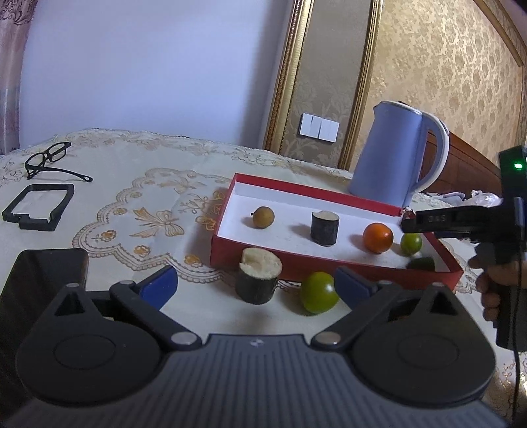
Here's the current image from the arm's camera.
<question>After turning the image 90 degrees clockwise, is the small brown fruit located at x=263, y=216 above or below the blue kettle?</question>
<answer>above</answer>
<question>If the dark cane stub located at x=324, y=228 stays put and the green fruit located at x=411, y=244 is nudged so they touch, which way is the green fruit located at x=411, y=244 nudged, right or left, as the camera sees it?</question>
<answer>left</answer>
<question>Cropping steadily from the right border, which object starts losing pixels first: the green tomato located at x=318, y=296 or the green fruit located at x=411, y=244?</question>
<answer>the green fruit</answer>
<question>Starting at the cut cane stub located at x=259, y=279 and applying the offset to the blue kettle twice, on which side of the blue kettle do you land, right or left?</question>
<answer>right</answer>
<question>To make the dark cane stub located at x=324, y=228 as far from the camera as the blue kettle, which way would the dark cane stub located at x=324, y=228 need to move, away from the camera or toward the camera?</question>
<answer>away from the camera</answer>
